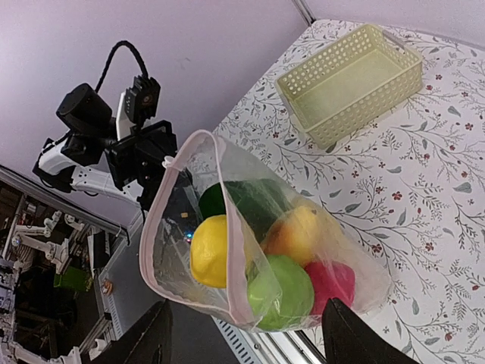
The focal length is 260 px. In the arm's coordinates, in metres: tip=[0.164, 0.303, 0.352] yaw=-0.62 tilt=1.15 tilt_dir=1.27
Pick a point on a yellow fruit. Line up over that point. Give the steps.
Yellow fruit: at (209, 240)
Going straight down, the gripper lands at: (375, 316)
Gap right in the image ≈ -0.089 m
Gap up in the image ≈ 0.075 m
Image right, in the arm's axes = (cos(yaw), sin(yaw)) = (cos(-0.62), sin(-0.62)) = (0.814, -0.581)
Image up, in the arm's axes = (-sin(yaw), cos(yaw)) = (0.581, 0.814)
Move = gap right × image right + gap up × image up = -0.089 × (0.814, -0.581) + 0.075 × (0.581, 0.814) = (-0.029, 0.113) m
Goal = tip + move = (0.164, 0.303) + (-0.029, 0.113) = (0.135, 0.416) m
Distance to move = √((-0.029)² + 0.113²) = 0.117 m
Lined up already (within 0.02 m)? 0.117 ≥ 0.02, so no
